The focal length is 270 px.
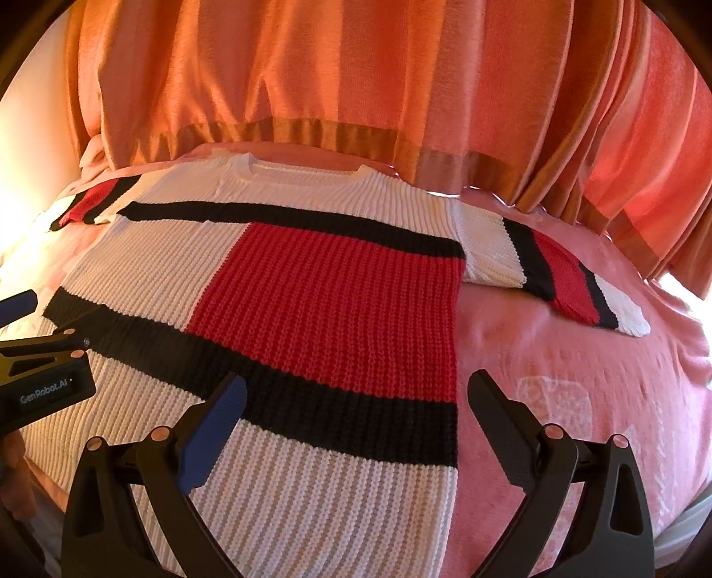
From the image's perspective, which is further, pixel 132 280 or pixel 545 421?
pixel 132 280

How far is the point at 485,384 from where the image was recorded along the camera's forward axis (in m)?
0.090

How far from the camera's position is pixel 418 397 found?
18.1 centimetres

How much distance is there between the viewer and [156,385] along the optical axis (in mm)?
156

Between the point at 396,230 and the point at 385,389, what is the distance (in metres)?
0.195

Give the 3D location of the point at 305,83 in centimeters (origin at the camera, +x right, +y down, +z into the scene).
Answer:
(-8.3, -35.9, 35.3)

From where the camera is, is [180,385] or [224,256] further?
[224,256]

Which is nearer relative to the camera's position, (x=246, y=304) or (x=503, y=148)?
(x=246, y=304)

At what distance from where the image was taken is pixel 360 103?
376 millimetres

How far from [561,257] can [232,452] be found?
0.450m

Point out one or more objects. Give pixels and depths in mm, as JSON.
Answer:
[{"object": "knitted sweater", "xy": [146, 262], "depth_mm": 234}, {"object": "pink bedcover", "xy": [556, 379], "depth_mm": 210}]

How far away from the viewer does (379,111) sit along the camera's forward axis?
38.6 cm

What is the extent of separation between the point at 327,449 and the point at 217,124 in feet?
1.845

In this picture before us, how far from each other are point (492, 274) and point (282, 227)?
9.35 inches

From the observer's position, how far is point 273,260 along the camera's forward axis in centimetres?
25.7

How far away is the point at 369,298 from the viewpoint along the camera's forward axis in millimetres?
237

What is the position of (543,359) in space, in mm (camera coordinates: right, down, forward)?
(189, 62, 224)

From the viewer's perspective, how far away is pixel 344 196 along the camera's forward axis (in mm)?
359
